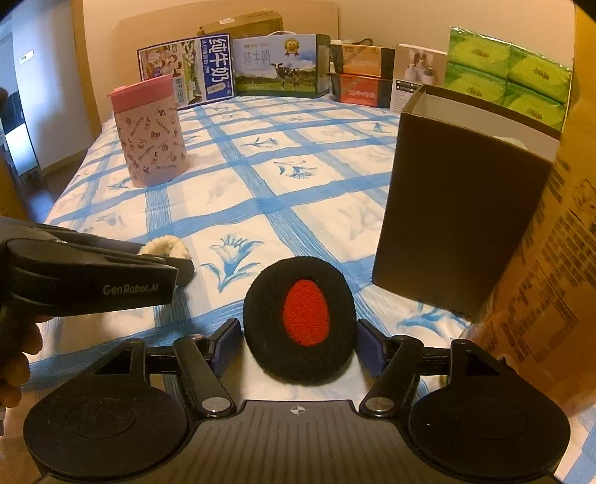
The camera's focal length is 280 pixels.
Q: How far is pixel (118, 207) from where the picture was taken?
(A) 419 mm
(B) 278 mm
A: (B) 278 mm
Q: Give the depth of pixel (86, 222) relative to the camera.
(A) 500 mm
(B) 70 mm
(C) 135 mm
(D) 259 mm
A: (D) 259 mm
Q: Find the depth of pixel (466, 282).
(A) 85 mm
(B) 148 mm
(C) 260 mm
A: (B) 148 mm
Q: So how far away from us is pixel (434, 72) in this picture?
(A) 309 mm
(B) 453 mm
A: (B) 453 mm
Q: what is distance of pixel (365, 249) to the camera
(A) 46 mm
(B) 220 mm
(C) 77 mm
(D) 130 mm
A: (B) 220 mm
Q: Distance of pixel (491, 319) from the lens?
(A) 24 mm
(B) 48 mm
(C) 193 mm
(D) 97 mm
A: (D) 97 mm
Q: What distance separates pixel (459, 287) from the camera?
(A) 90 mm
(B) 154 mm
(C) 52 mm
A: (B) 154 mm
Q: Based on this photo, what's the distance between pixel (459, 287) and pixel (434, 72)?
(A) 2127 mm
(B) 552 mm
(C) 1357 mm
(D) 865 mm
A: (B) 552 mm
